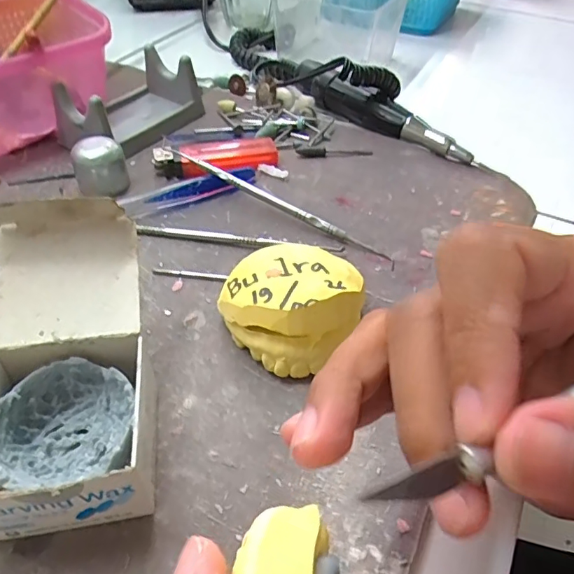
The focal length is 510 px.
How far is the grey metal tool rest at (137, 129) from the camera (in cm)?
34.1
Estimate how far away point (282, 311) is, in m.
0.208
